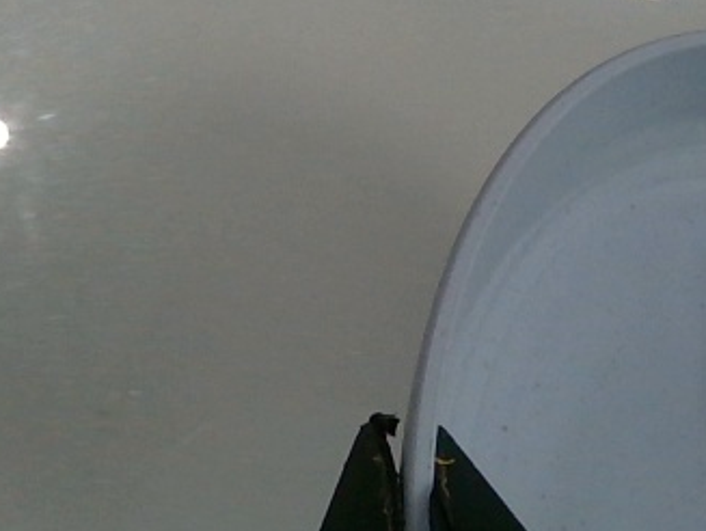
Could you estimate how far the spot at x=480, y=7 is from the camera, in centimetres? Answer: The spot at x=480, y=7 sits about 36.8 cm away.
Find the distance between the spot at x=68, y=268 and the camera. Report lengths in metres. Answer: Roughly 0.267 m from the viewpoint.
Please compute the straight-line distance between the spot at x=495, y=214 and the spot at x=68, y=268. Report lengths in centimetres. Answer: Somewhere around 19.4 cm.
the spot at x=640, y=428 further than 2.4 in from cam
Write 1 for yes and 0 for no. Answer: 1
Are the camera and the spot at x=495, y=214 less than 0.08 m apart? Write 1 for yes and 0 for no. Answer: 0
